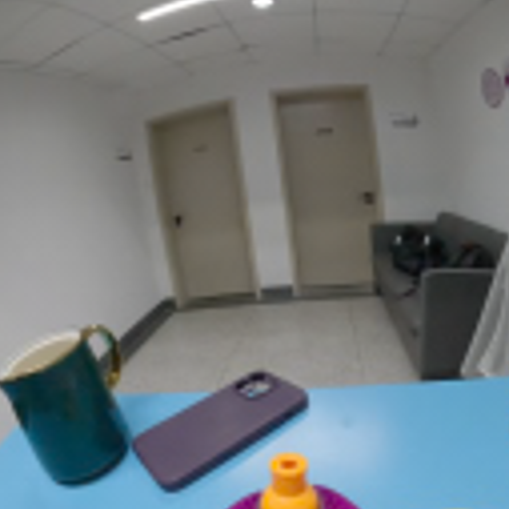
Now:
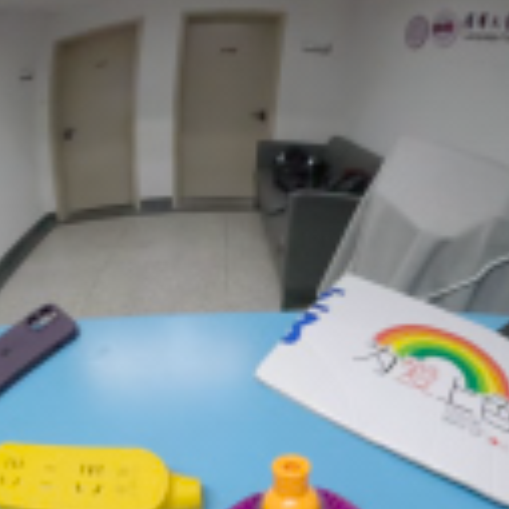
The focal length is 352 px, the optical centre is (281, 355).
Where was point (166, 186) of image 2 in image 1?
[285, 274]
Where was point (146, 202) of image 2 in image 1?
[266, 290]
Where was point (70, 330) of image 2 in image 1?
[300, 398]
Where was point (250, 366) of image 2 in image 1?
[503, 428]
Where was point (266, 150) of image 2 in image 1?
[380, 233]
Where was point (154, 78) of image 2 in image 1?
[258, 163]
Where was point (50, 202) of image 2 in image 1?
[167, 288]
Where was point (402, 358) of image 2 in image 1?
out of view
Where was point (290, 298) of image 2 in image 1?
[428, 380]
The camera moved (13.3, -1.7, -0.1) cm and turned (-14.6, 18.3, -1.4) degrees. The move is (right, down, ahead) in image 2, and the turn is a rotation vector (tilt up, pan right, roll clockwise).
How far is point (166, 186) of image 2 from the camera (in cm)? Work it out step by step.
In image 1: (285, 274)
Lens distortion: too large to triangulate
Estimated depth ≈ 291.7 cm
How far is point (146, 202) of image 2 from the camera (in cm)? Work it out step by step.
In image 1: (266, 290)
Lens distortion: too large to triangulate
Estimated depth ≈ 292.2 cm
